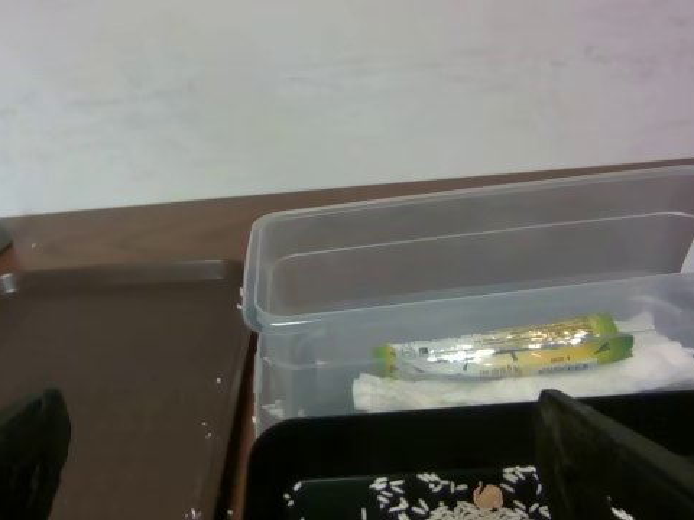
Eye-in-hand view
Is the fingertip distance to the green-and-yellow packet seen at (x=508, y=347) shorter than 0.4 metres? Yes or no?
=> yes
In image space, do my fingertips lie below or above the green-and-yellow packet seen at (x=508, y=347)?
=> below
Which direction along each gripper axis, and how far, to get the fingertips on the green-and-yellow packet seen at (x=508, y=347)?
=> right by 0.119 metres, down by 0.083 metres and forward by 0.146 metres
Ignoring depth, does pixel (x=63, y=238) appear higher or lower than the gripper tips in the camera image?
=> higher
